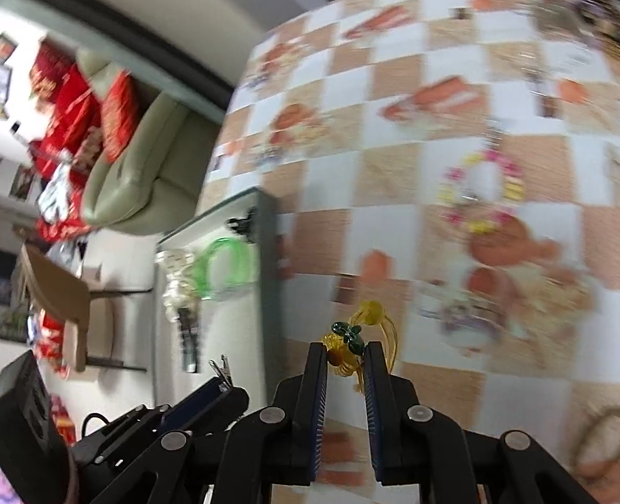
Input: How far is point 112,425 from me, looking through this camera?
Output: 17.6 centimetres.
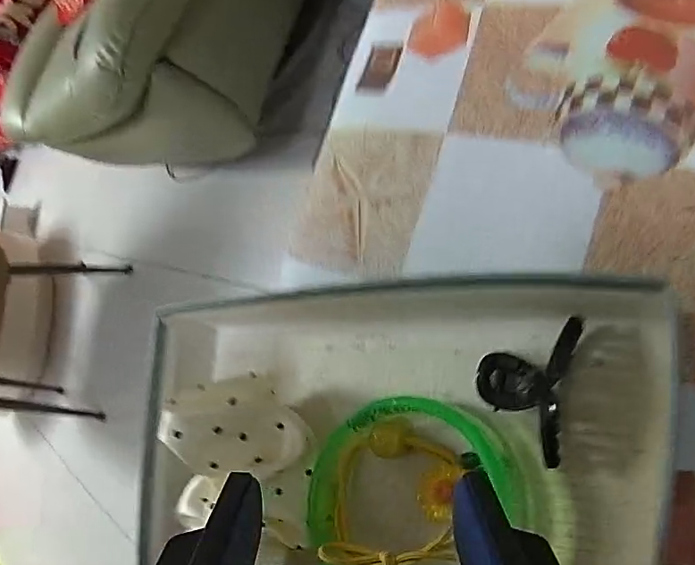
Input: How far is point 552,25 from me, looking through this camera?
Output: 18.3 centimetres.
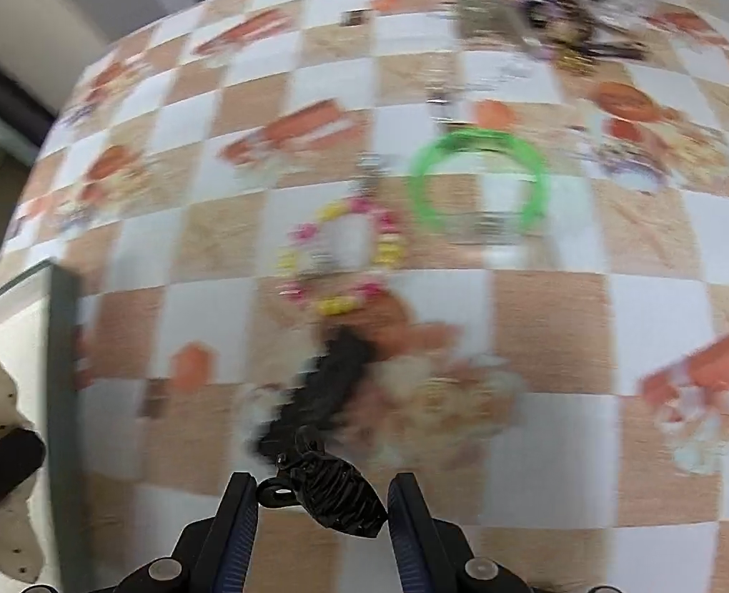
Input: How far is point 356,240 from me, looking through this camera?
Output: 24.8 centimetres.
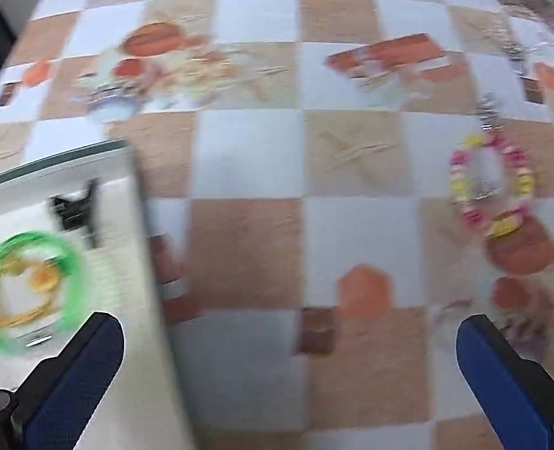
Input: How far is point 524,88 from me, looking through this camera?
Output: 25.8 centimetres.
